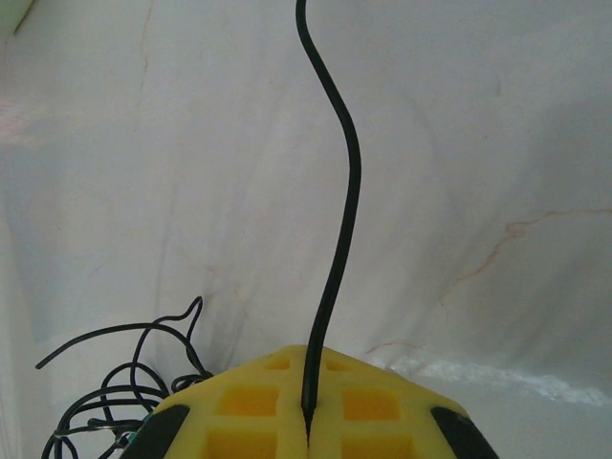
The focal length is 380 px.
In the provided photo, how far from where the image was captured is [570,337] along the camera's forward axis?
9.2 centimetres

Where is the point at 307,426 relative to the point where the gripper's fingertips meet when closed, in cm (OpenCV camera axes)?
(-0.1, -0.1, -3.3)

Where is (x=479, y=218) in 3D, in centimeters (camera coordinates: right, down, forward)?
(4.6, -0.3, 9.9)

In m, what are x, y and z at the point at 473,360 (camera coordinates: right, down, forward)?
(0.048, 0.037, 0.106)

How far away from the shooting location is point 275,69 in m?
0.128

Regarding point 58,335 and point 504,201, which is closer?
point 504,201

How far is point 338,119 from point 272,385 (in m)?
0.081

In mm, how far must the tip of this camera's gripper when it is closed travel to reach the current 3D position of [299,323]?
47

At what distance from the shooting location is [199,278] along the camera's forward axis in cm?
17.1

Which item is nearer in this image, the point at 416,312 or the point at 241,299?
the point at 416,312

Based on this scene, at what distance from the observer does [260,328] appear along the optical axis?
0.154 meters

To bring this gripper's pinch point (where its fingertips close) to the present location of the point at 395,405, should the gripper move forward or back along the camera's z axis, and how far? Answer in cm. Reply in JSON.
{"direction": "back", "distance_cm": 2.6}

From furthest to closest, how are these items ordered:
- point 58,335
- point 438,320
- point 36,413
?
point 36,413, point 58,335, point 438,320

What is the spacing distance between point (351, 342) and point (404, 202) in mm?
52

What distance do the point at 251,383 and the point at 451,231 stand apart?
0.219 feet

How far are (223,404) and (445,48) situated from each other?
98 mm

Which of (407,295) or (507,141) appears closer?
(507,141)

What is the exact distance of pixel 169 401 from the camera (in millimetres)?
66

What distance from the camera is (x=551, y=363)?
0.095m

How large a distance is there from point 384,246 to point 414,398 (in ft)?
0.182

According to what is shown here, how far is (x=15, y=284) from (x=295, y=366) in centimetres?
34.2

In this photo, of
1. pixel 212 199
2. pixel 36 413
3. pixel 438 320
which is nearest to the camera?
pixel 438 320

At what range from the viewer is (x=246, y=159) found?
5.61 inches

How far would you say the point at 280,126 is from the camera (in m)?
0.131

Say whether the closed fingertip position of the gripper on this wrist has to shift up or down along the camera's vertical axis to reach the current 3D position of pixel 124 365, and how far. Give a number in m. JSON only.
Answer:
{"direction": "down", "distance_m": 0.047}

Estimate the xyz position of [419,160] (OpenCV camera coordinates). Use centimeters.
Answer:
(3.2, -1.9, 10.6)

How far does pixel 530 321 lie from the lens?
0.096 meters
